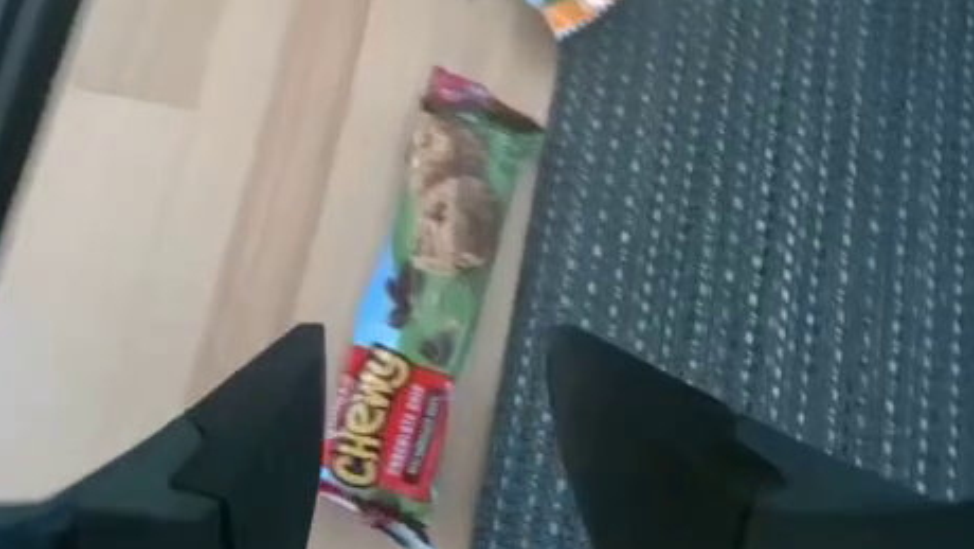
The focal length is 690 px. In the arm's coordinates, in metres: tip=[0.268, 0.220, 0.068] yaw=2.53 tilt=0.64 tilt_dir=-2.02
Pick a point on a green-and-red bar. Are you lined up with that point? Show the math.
Green-and-red bar: pixel (430, 306)
Spot straight below the gripper: (463, 385)
Error right in the image ≈ -0.007 m
Error up in the image ≈ 0.019 m
Image right, in the arm's axes = (cos(yaw), sin(yaw)) = (cos(2.53), sin(2.53)) = (-0.819, 0.574)
Image up, in the arm's axes = (-sin(yaw), cos(yaw)) = (-0.574, -0.819)
Move = error right × image right + error up × image up = -0.007 × (-0.819, 0.574) + 0.019 × (-0.574, -0.819) = (-0.005, -0.020) m
New position = tip + move = (0.268, 0.220) + (-0.005, -0.020) = (0.263, 0.200) m
Length of the move = √((-0.005)² + (-0.020)²) = 0.021 m
Lined up (within 0.02 m)? 0.021 ≥ 0.02, so no
